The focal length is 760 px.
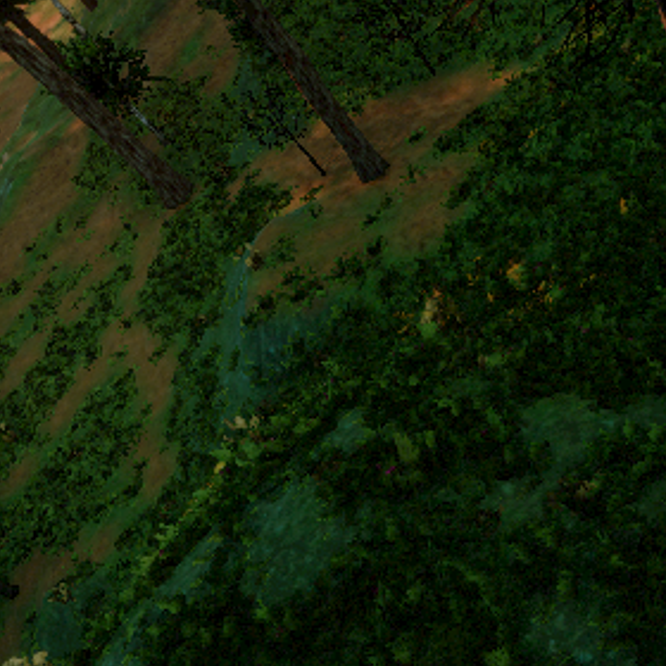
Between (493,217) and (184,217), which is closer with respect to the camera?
(493,217)

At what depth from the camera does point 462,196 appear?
1713 centimetres

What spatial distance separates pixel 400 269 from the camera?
1733cm

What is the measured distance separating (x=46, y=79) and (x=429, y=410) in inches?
891

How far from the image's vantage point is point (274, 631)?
7.37 metres

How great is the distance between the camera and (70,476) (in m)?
24.4

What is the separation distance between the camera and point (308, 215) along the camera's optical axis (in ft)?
69.2

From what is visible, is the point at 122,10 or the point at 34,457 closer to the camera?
the point at 34,457

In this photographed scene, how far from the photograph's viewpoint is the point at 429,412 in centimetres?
943

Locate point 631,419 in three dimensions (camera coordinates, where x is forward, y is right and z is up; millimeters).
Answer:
(7857, 3230, -940)

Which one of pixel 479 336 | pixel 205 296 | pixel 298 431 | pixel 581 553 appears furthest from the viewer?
pixel 205 296

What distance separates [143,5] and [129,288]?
2080 cm

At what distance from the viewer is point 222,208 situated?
88.0ft

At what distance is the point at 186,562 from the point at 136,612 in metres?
0.75

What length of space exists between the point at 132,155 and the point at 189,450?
42.5 feet

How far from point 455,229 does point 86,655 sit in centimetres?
1024

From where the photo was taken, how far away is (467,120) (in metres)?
19.2

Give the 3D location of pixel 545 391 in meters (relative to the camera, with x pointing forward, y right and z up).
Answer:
(8.84, 2.55, -0.68)

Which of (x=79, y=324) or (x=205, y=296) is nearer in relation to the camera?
(x=205, y=296)

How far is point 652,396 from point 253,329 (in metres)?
12.1

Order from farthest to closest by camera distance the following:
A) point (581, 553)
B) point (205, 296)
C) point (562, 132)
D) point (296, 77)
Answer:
point (205, 296)
point (296, 77)
point (562, 132)
point (581, 553)

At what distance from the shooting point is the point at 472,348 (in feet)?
36.3

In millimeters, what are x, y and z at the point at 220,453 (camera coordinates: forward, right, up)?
(13253, -1660, -1862)
